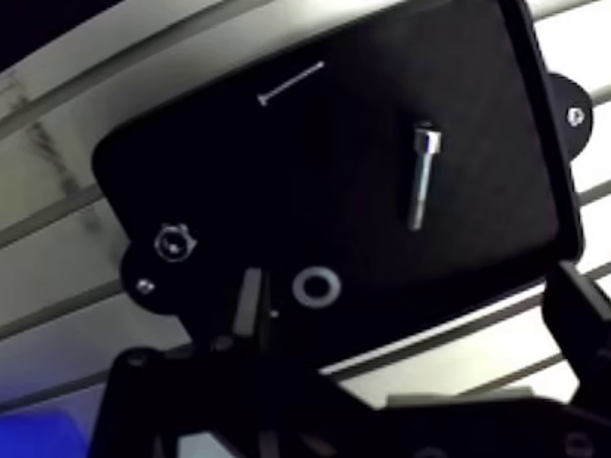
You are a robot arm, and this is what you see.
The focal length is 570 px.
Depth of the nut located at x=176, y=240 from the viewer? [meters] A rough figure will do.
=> 0.26m
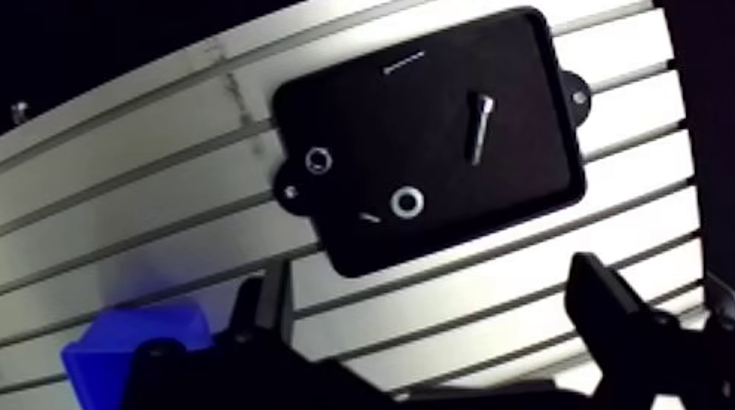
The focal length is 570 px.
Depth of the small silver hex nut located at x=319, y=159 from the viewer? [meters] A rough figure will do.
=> 0.40m
